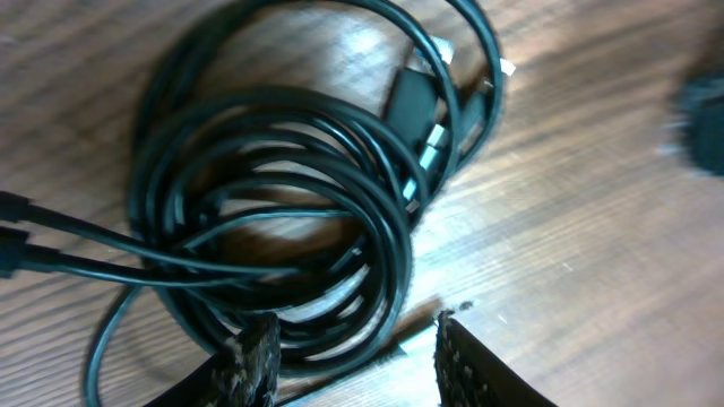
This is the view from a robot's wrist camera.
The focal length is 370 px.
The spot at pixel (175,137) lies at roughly 0.11 metres from the camera.
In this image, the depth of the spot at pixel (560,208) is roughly 0.17 metres.
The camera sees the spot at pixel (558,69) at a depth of 0.14 metres.
